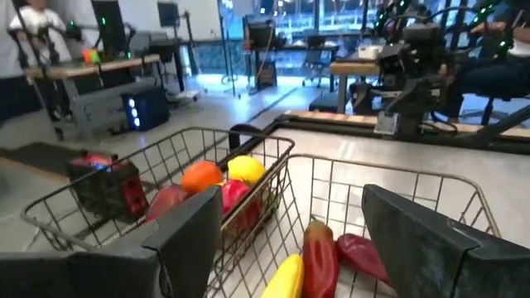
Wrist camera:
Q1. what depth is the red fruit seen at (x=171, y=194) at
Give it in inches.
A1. 16.0

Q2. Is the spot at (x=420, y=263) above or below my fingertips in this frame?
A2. below

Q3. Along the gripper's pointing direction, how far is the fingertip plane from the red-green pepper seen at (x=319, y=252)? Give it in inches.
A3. 6.7

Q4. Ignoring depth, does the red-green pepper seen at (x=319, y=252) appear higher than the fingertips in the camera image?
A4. no

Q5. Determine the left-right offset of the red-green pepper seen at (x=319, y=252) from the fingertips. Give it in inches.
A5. 2.1 right

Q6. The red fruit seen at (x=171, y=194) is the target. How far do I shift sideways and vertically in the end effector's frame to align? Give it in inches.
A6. 6.2 left, 5.7 down

